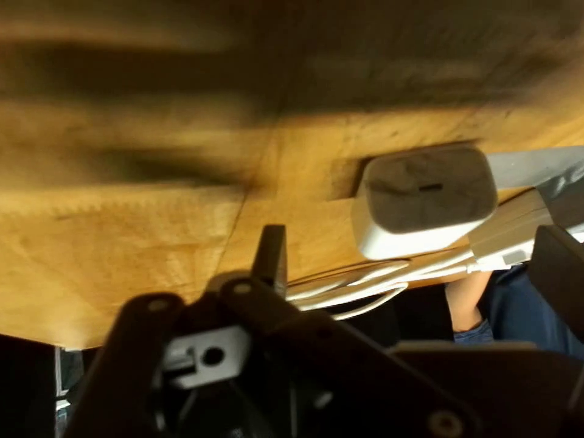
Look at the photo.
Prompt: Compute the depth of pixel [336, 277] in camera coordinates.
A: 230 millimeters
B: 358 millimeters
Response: B

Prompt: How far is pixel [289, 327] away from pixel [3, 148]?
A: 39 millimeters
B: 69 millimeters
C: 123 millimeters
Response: B

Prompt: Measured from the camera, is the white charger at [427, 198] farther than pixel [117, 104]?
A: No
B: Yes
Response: B

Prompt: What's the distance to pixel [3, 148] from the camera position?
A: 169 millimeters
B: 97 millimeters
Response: B

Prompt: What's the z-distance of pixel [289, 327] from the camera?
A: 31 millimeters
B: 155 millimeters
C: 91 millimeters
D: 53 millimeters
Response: C

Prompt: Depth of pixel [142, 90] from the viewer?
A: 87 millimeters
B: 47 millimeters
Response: A

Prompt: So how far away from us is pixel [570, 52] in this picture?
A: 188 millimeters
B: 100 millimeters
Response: B

